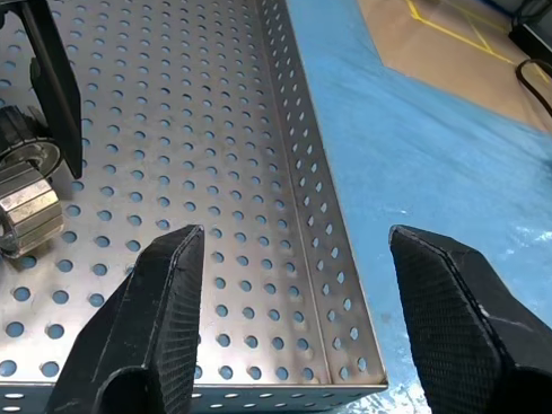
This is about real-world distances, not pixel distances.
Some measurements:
How far apart, point to point, are point 296,151 and point 436,305? Tell me briefly.

7.7 inches

Camera distance of point 236,53? Tell me briefly.

It's about 12.6 inches away.

does the camera sit more than 9 inches from point 426,90

Yes

